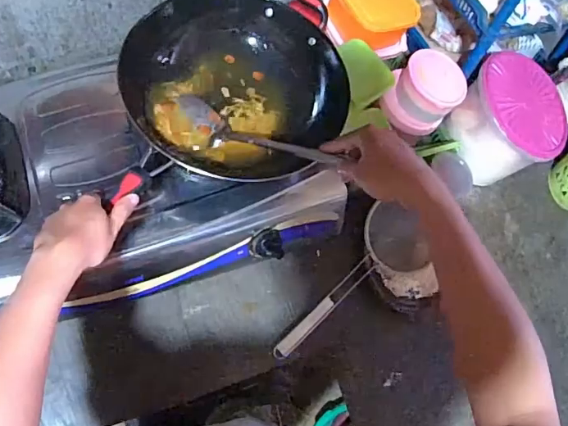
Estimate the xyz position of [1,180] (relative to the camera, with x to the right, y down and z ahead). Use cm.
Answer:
(-40.4, -4.9, 64.4)

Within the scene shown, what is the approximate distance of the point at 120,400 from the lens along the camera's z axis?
71.3cm

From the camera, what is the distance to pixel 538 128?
836 millimetres

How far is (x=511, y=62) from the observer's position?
86.6cm

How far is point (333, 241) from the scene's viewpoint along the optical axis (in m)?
0.831

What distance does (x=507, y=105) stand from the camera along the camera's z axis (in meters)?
0.819

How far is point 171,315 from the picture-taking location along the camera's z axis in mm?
765

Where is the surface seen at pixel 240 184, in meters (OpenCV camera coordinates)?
(-0.064, -0.041, 0.742)

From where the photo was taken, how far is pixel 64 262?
43.0 centimetres

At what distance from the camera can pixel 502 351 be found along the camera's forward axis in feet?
1.313

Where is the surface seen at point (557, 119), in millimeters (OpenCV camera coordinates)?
(542, -176, 864)

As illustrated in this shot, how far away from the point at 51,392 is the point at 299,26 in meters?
0.680

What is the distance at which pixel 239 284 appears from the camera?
2.608ft
